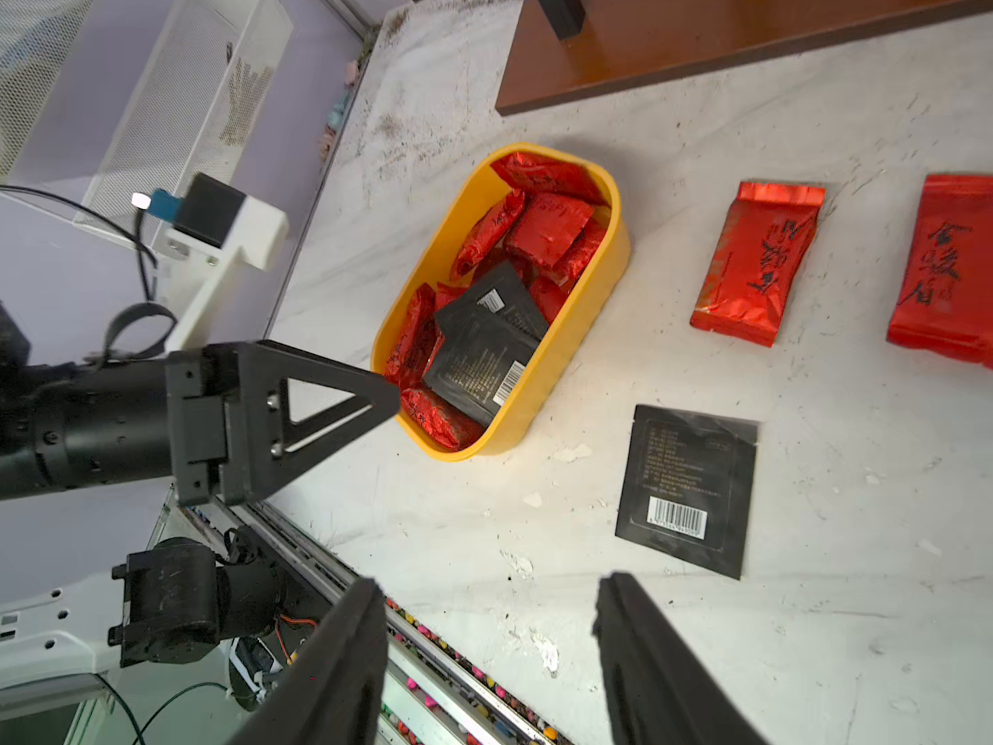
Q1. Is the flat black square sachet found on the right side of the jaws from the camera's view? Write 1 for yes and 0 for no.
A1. 1

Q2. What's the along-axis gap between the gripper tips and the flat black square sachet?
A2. Depth-wise, along the approach, the flat black square sachet lies in front of the fingers by 16.9 centimeters.

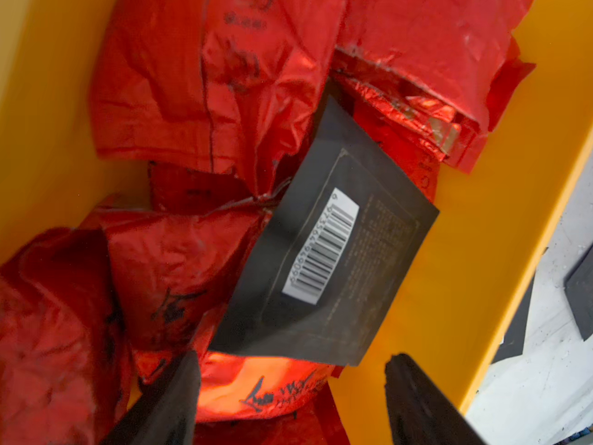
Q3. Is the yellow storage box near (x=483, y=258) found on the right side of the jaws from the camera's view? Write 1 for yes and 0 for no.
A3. 1

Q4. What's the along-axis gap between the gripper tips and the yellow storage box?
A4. Depth-wise, along the approach, the yellow storage box lies in front of the fingers by 3.9 centimeters.

